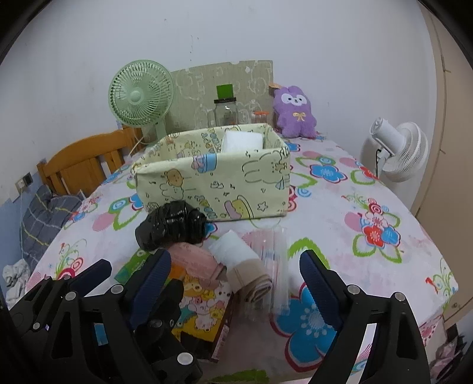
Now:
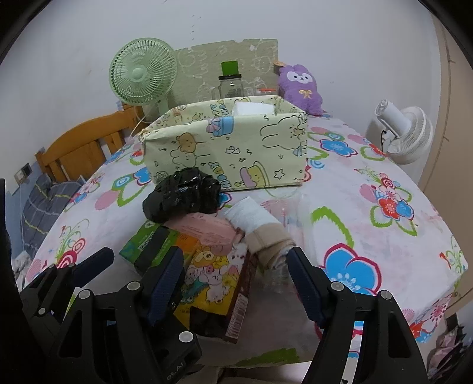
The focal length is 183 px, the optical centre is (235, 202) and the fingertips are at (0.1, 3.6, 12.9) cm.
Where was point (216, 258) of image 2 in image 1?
[204, 291]
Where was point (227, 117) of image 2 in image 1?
[211, 154]
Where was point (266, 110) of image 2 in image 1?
[255, 140]
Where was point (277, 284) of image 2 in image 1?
[250, 313]
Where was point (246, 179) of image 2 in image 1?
[231, 211]
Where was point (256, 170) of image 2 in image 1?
[239, 203]
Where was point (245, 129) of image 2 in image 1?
[227, 165]
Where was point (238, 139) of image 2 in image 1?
[222, 175]
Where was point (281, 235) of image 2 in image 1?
[257, 272]
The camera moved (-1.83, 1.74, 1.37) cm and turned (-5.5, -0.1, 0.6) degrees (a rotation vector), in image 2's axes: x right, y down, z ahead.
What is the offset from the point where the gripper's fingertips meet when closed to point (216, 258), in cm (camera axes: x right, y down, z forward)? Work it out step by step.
Same point in image 1: (204, 291)
Lens distortion: too large to triangulate
Depth ≈ 13.2 cm
Right of the camera ≈ -1.4 cm
Down from the camera ≈ 4.2 cm
Offset = (right, down, depth) − fingertips = (-1.4, 4.2, 13.2) − (0.1, 3.6, 12.9) = (-1.5, 0.6, 0.3) cm
Between the fingers? yes
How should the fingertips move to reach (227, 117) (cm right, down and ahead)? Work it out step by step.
Same point in image 1: (211, 154)
Lens distortion: too large to triangulate
Depth ≈ 17.1 cm
Right of the camera ≈ -0.7 cm
Down from the camera ≈ -8.6 cm
Offset = (right, down, depth) − fingertips = (-0.7, -8.6, 17.1) − (0.1, 3.6, 12.9) = (-0.8, -12.2, 4.2) cm
Between the fingers? no
